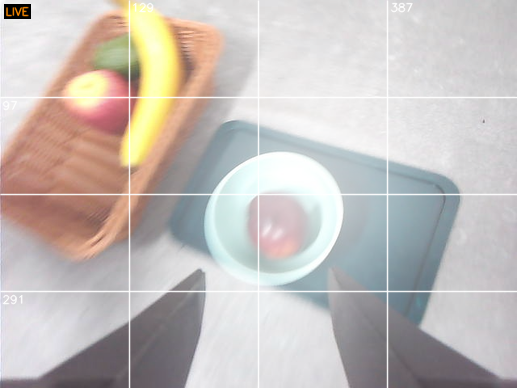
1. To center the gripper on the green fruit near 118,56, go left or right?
left
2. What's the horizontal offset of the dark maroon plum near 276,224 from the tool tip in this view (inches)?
right by 0.4 inches
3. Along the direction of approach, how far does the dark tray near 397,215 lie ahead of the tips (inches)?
8.4 inches
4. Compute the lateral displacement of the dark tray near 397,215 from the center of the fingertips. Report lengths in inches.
right by 5.0 inches
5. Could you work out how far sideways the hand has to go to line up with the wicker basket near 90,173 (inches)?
left by 8.4 inches
